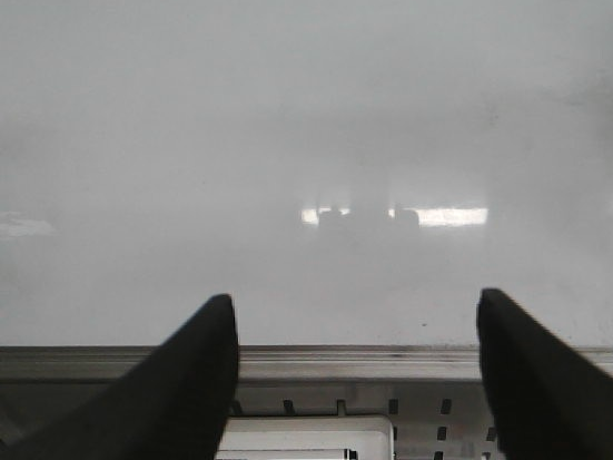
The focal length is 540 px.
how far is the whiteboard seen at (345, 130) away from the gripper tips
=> 196 mm
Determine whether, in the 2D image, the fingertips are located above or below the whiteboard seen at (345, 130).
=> below
